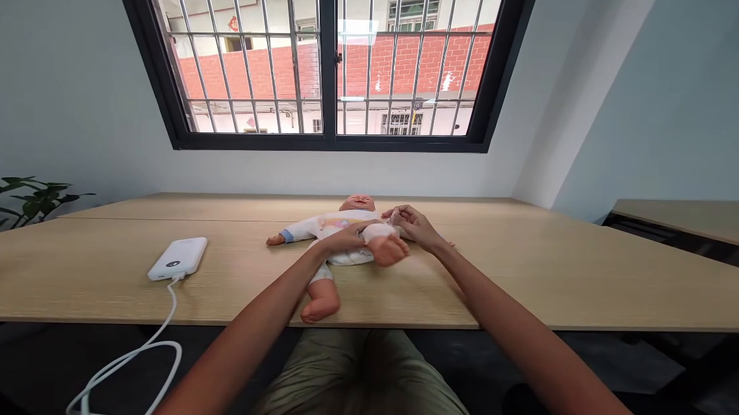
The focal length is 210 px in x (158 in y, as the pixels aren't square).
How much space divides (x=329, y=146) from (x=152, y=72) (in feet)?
2.510

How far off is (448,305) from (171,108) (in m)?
1.313

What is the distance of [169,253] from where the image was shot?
396 millimetres

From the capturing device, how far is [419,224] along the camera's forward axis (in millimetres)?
411

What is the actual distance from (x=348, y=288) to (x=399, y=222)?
184 mm

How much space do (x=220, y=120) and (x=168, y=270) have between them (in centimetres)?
712.7

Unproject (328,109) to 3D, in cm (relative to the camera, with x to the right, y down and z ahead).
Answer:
(-17.6, -55.2, 83.8)

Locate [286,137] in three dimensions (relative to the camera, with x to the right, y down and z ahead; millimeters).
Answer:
(-378, -420, 886)

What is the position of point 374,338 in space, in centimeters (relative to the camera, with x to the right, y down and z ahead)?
(0.9, 36.1, 44.7)

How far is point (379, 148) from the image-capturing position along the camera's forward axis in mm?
985

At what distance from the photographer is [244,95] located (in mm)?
3900

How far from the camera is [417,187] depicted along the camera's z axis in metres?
1.567

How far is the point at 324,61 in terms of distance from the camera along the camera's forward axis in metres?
0.747

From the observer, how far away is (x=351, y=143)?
0.931 m

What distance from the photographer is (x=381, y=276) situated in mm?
412

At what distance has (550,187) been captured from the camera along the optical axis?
3.164ft

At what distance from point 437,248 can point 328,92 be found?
88.1cm

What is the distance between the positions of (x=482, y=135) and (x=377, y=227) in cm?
90.7
